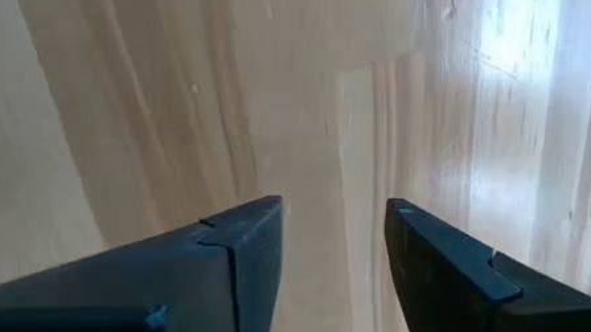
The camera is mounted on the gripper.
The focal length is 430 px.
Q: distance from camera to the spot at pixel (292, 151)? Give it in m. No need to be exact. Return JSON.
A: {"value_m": 0.16}
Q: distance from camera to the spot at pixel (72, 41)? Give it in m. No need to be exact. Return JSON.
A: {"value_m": 0.11}
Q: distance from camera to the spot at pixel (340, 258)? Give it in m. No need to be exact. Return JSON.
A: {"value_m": 0.20}
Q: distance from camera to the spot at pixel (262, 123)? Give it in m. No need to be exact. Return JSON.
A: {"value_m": 0.15}
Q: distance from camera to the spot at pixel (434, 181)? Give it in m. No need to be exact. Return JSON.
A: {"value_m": 0.22}
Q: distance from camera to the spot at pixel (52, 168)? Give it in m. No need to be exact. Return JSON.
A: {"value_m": 0.12}
